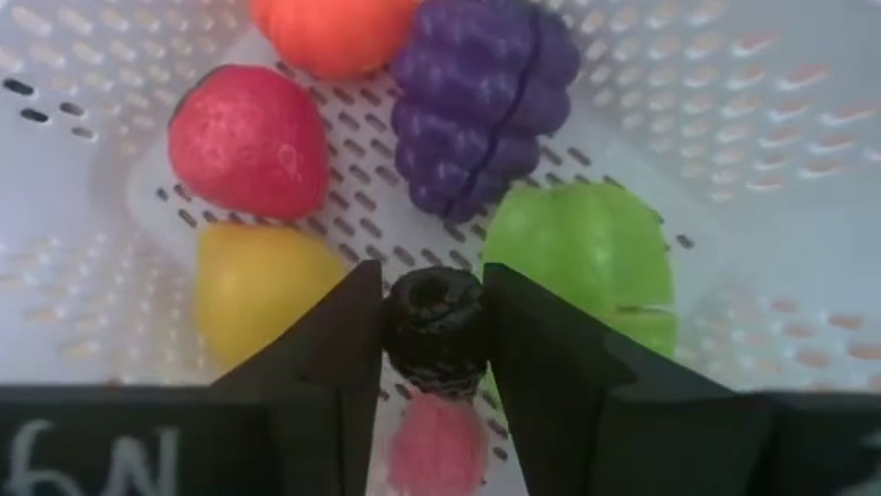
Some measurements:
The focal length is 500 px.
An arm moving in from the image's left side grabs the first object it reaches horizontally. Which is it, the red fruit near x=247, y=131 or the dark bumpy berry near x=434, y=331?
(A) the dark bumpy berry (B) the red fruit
B
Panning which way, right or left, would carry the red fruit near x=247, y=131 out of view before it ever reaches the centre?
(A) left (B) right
B
